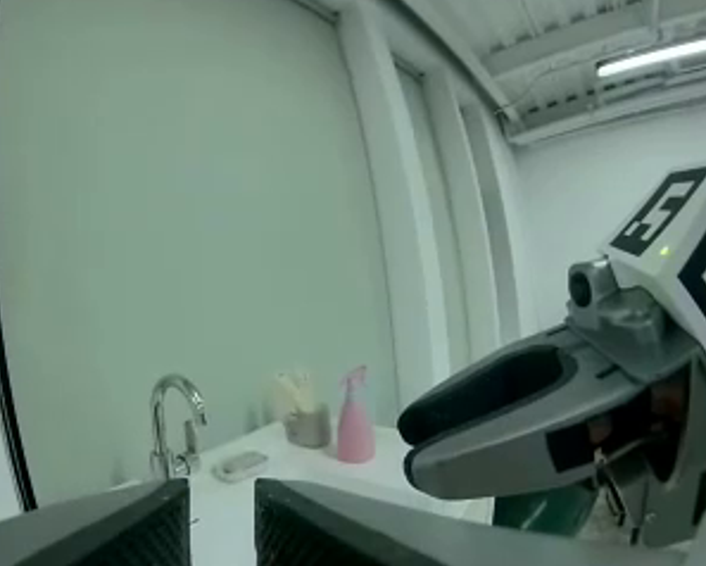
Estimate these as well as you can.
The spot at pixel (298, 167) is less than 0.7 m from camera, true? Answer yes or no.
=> no
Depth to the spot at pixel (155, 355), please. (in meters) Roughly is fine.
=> ~0.75 m
